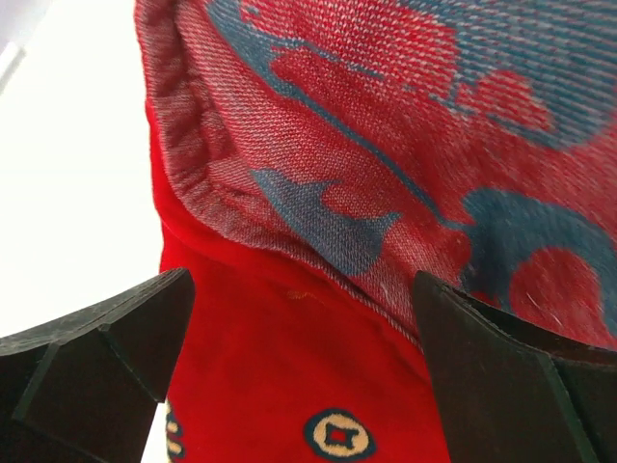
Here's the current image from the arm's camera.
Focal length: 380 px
What is the range offset of the spot at pixel [358, 356] behind the spot at pixel [561, 425]? In centimeters, please. Digits only.

12.4

From where this photo was taken, how far away is the spot at pixel [438, 369]? In centimeters, please. Digits only.

12.1

Estimate depth: the spot at pixel [122, 355]. In centimeters, please. Digits only.

9.7

How much greater is the camera distance to the spot at pixel [131, 96] than to the spot at pixel [312, 334]? In centimeters, please. Digits only.

3.8

Can you tell how far the spot at pixel [84, 48] is from the camera? In centimeters, please. Digits only.

23.1

